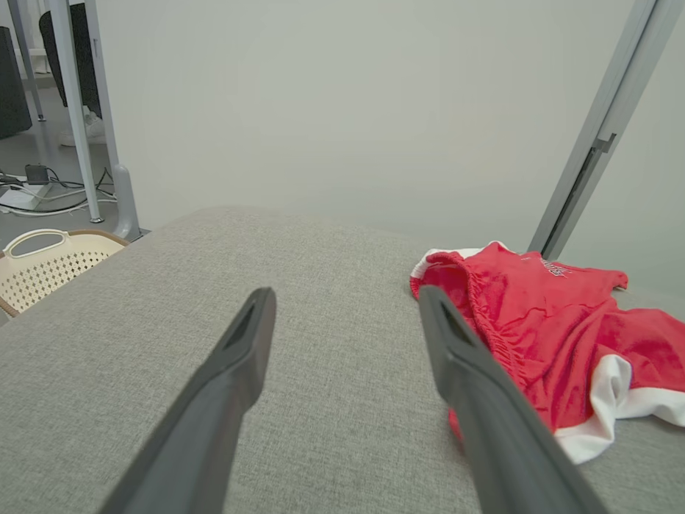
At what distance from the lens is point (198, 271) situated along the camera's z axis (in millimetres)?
339

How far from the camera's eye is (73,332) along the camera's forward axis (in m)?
0.265

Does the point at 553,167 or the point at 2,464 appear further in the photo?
the point at 553,167

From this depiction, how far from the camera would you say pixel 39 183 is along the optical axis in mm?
1313

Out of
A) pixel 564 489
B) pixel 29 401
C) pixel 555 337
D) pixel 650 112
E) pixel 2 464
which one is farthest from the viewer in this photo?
pixel 650 112

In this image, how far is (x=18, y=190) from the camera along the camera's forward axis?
50.22 inches

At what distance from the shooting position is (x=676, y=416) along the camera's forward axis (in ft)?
0.709

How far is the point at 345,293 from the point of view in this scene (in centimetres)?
32.3

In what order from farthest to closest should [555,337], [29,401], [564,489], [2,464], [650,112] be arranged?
[650,112]
[555,337]
[29,401]
[2,464]
[564,489]

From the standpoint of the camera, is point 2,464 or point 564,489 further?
point 2,464

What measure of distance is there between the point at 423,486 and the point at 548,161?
0.676m

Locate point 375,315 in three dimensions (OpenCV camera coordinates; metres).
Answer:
(0.028, 0.049, 0.299)

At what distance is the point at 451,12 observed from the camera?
0.606 metres

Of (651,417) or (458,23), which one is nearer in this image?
(651,417)

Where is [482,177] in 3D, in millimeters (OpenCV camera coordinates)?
(281, -159, 717)

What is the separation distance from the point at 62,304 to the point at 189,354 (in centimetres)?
13.9

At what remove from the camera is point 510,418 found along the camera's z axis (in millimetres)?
63

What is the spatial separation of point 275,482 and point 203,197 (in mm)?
817

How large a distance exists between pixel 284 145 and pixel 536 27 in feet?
1.668

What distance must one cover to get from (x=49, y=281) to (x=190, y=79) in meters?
0.534

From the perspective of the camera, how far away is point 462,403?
0.239 ft

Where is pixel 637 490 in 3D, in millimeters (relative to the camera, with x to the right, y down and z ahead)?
(169, 134, 187)

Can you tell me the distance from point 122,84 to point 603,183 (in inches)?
40.14
